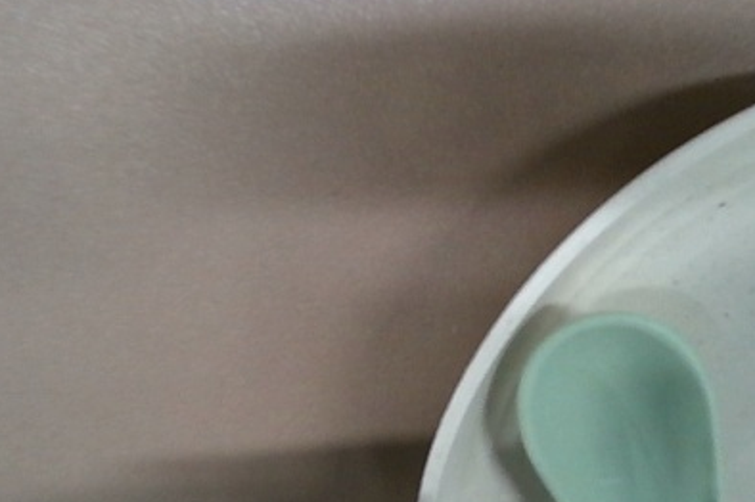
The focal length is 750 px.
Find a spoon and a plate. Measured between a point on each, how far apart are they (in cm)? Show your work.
Spoon: pixel (612, 401), depth ≈ 15.0 cm
Plate: pixel (752, 242), depth ≈ 14.2 cm
Gap across the image ≈ 4.0 cm
Depth gap = 15.0 − 14.2 = 0.8 cm
Straight-line distance = √(gap across the image² + depth gap²) = √(4.0² + 0.8²) = 4.1 cm
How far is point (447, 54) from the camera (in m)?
0.132
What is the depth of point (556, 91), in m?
0.136
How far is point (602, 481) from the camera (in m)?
0.156
